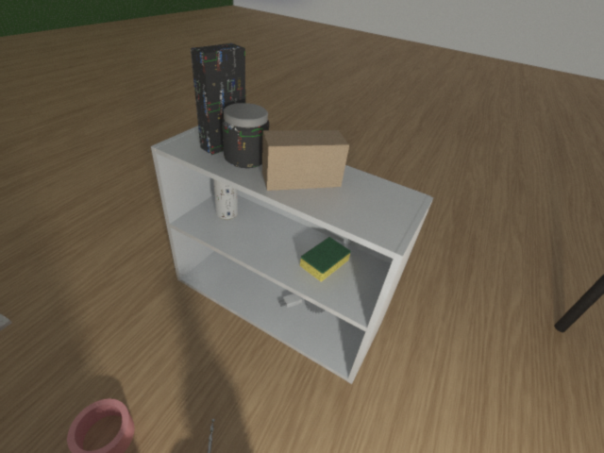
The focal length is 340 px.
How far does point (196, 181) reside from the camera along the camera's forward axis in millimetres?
837

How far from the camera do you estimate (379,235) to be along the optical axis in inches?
21.51

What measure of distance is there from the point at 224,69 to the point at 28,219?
0.889 m

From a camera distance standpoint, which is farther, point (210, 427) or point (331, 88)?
point (331, 88)

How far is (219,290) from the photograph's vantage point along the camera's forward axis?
0.920 meters

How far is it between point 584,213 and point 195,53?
1.598 m

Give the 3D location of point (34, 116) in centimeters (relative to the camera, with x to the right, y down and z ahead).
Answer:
(-124.4, -51.1, 160.0)

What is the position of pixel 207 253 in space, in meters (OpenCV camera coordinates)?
(-0.276, 0.078, 1.002)

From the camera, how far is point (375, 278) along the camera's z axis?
74.0 centimetres

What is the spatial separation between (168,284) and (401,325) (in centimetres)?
63.3

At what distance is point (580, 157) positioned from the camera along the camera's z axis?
1850 millimetres

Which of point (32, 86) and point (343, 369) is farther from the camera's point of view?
point (32, 86)

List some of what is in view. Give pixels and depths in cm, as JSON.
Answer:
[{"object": "sponge", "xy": [325, 259], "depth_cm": 72.8}, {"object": "jar", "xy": [243, 134], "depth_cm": 61.2}, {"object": "box", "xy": [303, 159], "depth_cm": 58.6}]

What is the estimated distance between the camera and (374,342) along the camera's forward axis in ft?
2.815

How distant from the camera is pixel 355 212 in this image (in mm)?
586

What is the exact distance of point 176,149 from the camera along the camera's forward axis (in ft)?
2.270

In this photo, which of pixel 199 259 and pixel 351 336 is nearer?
pixel 351 336

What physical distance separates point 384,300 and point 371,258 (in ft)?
0.706
